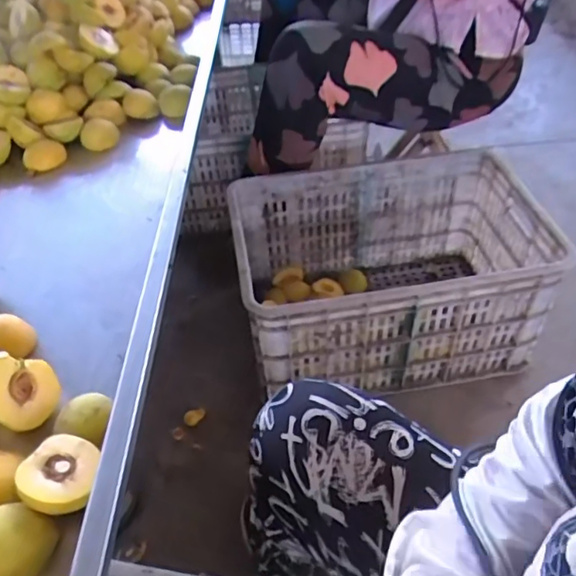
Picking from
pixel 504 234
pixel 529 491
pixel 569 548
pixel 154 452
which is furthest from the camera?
pixel 504 234

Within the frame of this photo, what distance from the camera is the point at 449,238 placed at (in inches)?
49.00

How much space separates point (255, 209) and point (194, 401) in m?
0.394

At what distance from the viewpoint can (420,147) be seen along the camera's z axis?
1470mm

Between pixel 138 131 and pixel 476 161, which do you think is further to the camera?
pixel 476 161

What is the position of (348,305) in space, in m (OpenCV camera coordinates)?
(0.090, 0.027, 0.825)

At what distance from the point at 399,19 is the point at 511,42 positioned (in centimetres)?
23.1

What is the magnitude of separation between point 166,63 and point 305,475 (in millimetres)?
933

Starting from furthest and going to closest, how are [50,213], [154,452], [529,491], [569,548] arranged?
[154,452]
[50,213]
[529,491]
[569,548]

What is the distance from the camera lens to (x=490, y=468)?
1.146 ft

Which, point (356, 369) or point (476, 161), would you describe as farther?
point (476, 161)

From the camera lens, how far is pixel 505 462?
341mm

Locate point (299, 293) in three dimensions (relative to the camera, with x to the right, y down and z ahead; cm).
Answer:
(2.5, 1.2, 116.8)

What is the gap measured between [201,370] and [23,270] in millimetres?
415

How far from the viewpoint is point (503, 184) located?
3.469ft

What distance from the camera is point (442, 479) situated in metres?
0.440

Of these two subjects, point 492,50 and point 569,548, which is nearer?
point 569,548

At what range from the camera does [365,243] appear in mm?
1237

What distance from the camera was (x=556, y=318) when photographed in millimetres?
1148

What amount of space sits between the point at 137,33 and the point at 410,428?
926mm

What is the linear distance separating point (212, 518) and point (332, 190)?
0.646 meters

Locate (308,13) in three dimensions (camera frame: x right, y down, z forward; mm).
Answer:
(44, -607, 1228)

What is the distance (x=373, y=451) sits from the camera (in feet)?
1.446
